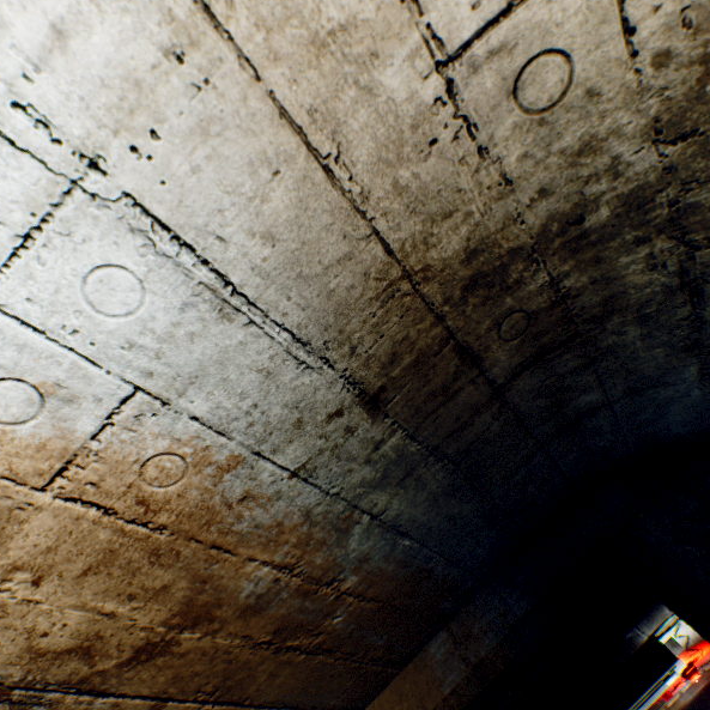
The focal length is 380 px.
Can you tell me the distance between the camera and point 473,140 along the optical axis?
0.92 m

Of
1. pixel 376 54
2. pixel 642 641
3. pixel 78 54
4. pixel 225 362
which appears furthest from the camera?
pixel 642 641

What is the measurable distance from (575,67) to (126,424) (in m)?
1.28

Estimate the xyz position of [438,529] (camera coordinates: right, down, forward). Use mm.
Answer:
(363, 761, 1649)

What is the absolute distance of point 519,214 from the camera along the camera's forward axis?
1.05 meters

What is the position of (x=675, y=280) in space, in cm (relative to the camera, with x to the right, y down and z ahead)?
(97, -22, 119)

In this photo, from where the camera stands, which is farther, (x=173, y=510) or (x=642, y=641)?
(x=642, y=641)

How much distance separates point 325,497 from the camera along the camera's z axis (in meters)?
1.29

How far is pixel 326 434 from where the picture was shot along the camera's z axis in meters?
1.19

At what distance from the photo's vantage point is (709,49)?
77 centimetres

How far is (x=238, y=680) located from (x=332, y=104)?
1.99 meters

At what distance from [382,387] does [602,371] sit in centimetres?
91

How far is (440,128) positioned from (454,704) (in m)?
2.36

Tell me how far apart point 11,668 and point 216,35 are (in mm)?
1671

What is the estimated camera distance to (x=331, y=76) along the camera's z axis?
2.59ft

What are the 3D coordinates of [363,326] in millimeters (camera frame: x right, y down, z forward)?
(23, -79, 1090)

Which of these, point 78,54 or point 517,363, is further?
point 517,363

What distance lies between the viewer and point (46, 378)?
81 cm

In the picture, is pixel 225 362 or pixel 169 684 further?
pixel 169 684

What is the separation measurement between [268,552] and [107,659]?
58 cm

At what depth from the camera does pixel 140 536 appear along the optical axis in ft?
3.45

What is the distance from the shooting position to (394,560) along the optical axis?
160 cm

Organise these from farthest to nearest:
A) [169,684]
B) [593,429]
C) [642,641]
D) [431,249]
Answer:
[642,641] > [593,429] > [169,684] > [431,249]
